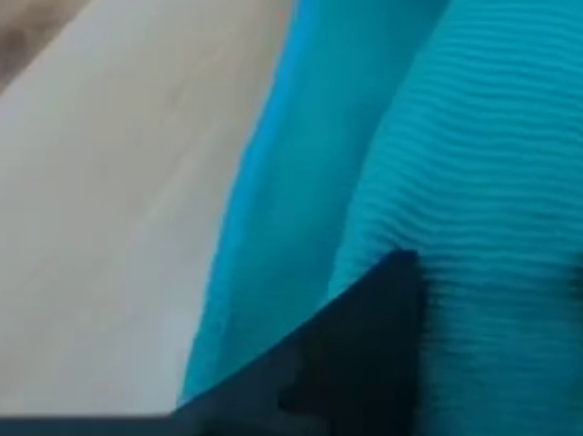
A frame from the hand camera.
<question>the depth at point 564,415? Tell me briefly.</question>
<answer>The camera is separated from point 564,415 by 9.8 cm.</answer>
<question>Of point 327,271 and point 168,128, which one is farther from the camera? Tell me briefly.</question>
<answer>Of point 168,128 and point 327,271, the one with the larger depth is point 168,128.</answer>
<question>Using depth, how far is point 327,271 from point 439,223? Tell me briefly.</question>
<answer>As the crow flies, point 327,271 to point 439,223 is 3.1 cm.</answer>
